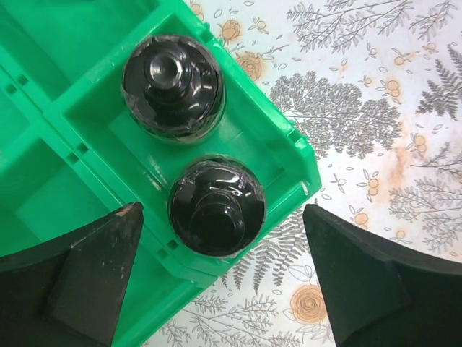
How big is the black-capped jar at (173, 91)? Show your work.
True span ≈ 5.6 cm
Opposite edges: (167, 139), (180, 36)
Span in the image = √((180 − 167)² + (139 − 36)²) = 104 px
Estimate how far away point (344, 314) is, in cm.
10.1
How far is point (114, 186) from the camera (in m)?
0.189
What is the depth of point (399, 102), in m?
0.271
